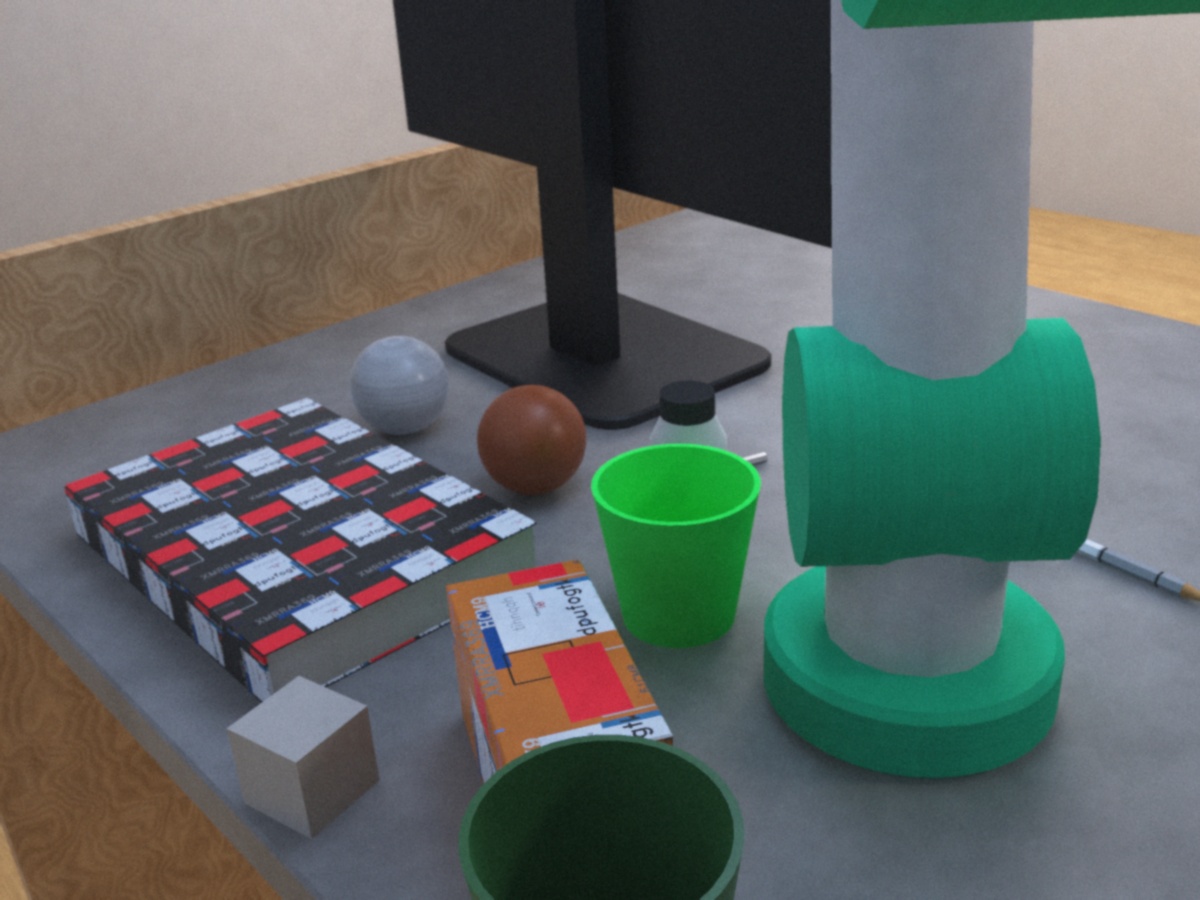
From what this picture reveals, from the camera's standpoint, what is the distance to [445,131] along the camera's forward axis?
39.86 inches

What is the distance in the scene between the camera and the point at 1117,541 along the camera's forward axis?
2.229 feet

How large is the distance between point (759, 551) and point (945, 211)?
10.67 inches

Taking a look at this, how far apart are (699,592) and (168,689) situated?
10.37 inches

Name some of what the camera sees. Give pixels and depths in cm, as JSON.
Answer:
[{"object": "cube", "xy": [304, 755], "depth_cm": 49.4}, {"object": "ball", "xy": [399, 385], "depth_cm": 80.3}]

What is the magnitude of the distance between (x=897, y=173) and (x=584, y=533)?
0.316 m

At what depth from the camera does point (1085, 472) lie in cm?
47.0

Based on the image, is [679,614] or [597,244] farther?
[597,244]

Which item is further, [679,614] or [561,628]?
[679,614]

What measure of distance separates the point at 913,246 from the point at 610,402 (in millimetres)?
399

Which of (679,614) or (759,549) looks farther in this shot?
(759,549)

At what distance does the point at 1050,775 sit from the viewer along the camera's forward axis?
520mm

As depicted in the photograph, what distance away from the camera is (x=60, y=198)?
299.6 cm

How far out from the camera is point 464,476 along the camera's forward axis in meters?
0.786

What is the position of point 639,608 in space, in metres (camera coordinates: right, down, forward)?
(0.019, 0.078, 0.606)

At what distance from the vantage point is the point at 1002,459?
47.0 cm

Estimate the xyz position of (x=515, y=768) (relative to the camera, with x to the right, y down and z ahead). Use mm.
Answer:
(-27, 101, 392)

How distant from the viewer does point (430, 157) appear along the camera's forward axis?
1.099m
